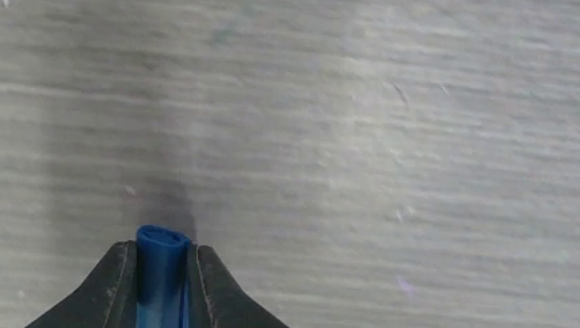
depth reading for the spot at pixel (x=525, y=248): 6.8 inches
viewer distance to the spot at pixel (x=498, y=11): 5.9 inches
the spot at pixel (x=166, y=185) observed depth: 5.9 inches
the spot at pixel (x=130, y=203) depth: 5.9 inches
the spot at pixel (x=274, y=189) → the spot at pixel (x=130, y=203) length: 1.5 inches
